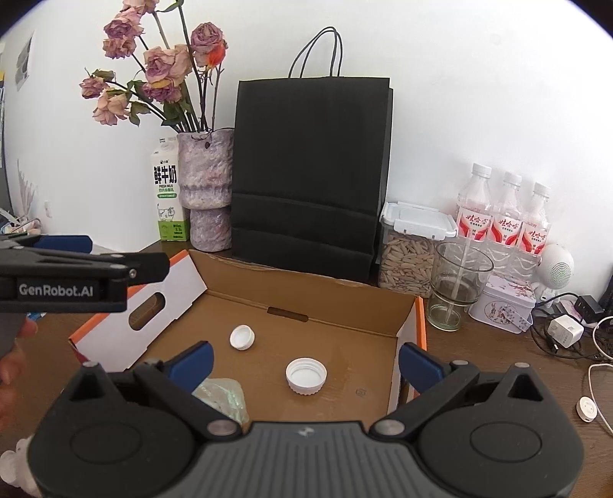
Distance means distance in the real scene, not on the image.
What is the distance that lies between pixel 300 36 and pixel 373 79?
0.735 ft

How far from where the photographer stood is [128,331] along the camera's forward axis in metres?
0.281

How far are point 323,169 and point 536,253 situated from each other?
15.36 inches

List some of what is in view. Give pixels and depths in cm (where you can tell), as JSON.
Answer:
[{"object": "crumpled clear plastic bag", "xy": [222, 397]}, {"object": "bigger white cap", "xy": [305, 375], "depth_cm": 28.1}, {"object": "cardboard box", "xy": [307, 303], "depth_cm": 37.0}, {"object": "small white cap", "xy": [242, 337], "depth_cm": 33.4}, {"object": "black paper bag", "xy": [310, 172], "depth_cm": 40.7}]

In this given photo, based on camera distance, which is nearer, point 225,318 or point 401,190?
point 225,318

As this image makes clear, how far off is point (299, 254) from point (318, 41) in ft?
1.295

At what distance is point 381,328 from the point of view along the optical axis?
0.354 meters

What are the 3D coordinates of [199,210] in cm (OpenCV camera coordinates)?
(-20.7, -12.8, 51.0)

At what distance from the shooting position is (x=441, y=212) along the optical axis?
0.465m

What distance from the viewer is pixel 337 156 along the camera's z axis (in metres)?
0.379

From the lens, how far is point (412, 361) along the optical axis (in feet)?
0.376

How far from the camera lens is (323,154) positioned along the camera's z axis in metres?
0.386

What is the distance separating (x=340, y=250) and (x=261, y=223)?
5.63 inches

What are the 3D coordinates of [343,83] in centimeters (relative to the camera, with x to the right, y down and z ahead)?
(5.0, -26.7, 32.8)

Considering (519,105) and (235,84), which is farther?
(235,84)

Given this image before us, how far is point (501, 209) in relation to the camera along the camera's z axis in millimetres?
380

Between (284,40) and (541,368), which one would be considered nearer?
(541,368)

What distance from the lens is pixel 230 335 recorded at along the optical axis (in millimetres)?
347
